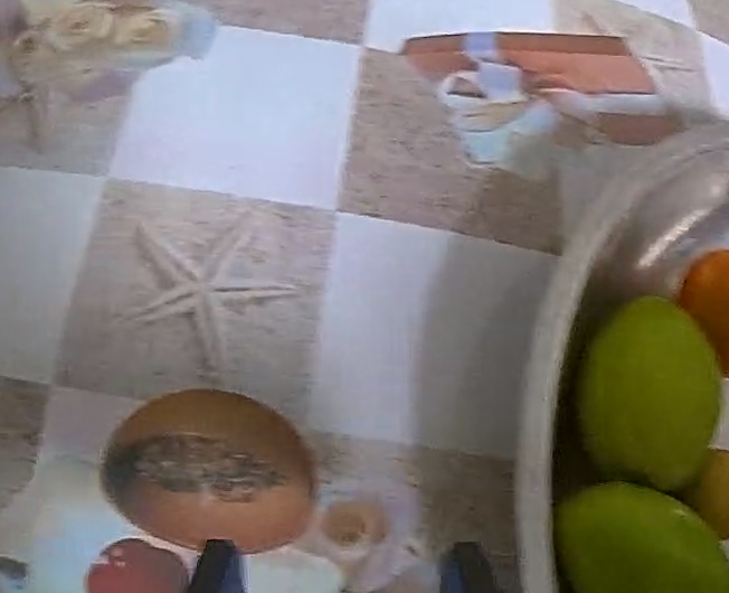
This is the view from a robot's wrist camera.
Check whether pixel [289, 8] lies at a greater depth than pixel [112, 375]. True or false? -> true
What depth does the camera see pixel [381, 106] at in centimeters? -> 20.8 centimeters
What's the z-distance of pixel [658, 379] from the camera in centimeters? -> 15.5 centimeters
